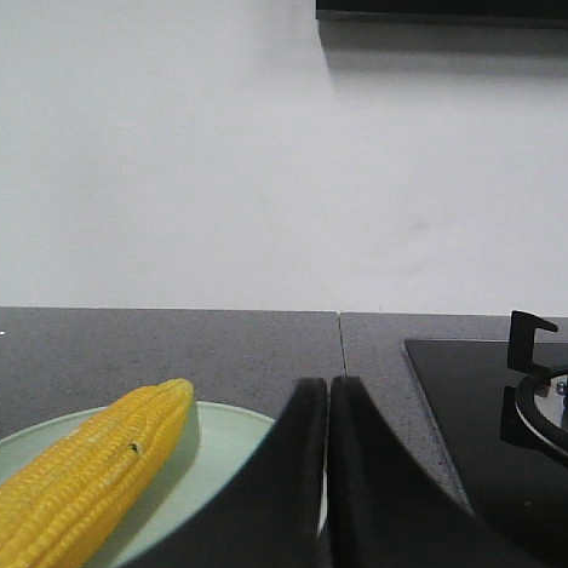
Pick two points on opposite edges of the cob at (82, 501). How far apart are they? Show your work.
Real size ~ 4.9 cm
Endpoints: (44, 452), (108, 536)
Apparent size = sqrt((108 - 44)**2 + (536 - 452)**2) = 106 px
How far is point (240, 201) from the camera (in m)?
0.647
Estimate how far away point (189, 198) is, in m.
0.645
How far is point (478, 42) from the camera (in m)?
0.607
